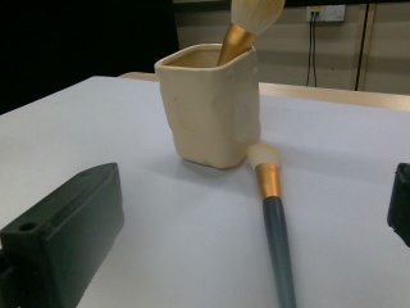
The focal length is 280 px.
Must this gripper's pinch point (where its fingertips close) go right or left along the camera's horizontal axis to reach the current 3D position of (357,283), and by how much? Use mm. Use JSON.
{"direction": "right", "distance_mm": 77}

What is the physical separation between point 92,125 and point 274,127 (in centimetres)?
27.8

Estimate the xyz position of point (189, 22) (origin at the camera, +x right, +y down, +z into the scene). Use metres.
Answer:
(-0.091, -0.773, 1.646)

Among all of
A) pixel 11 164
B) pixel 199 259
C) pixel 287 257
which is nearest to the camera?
pixel 287 257

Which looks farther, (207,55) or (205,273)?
(207,55)

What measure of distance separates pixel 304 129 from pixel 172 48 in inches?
46.19

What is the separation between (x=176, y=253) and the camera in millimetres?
216

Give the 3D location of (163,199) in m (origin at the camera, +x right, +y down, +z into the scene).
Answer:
(-0.039, 0.043, 0.270)

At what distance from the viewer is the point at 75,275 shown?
65 mm

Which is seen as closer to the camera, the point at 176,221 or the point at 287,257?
the point at 287,257

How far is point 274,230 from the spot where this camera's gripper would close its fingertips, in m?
0.109

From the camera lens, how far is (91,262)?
0.232ft

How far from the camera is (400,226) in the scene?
0.262 feet

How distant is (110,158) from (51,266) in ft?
0.999

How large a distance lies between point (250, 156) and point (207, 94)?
8.1 centimetres

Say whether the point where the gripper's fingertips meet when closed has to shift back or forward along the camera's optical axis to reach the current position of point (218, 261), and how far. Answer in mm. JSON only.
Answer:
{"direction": "forward", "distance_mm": 92}

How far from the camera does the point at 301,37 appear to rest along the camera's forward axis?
4.509ft

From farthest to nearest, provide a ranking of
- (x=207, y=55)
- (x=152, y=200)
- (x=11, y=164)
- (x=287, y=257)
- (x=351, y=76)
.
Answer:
(x=351, y=76), (x=11, y=164), (x=207, y=55), (x=152, y=200), (x=287, y=257)

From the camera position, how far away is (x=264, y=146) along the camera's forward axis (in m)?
0.281

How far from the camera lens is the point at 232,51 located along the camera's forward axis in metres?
0.265

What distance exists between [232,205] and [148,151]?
147 mm

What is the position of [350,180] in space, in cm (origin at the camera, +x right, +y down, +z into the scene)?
(13.4, 2.4, 24.6)

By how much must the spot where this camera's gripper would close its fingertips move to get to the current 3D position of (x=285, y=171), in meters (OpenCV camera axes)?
(0.062, 0.011, 0.163)

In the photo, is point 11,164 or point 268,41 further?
point 268,41

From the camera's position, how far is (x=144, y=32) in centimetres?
123.9

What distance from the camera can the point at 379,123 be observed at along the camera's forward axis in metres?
0.318
